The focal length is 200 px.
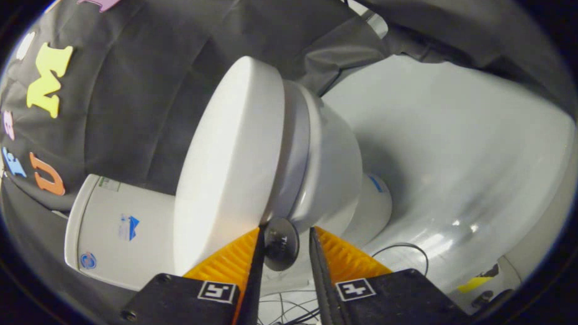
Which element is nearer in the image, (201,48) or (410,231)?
(410,231)

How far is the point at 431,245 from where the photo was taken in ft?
1.10

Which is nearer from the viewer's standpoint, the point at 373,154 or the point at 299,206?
the point at 299,206

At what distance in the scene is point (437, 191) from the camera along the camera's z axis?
1.254 feet

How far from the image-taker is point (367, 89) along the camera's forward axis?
692 millimetres

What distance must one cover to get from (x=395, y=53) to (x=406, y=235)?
0.73 metres

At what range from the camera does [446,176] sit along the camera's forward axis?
372 mm

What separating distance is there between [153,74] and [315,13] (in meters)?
0.74

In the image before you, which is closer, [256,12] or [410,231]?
[410,231]

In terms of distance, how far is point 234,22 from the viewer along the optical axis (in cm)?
60.9

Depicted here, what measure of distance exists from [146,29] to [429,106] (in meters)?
1.10

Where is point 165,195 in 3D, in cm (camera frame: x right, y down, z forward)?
(-37.0, 12.0, 51.2)

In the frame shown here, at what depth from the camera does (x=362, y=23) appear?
56.7cm

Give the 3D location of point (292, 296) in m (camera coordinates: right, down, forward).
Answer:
(0.012, 0.553, 0.558)

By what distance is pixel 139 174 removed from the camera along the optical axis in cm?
89.5

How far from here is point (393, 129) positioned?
0.55 meters

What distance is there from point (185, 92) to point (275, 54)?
459 mm

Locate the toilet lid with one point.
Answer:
(226, 167)
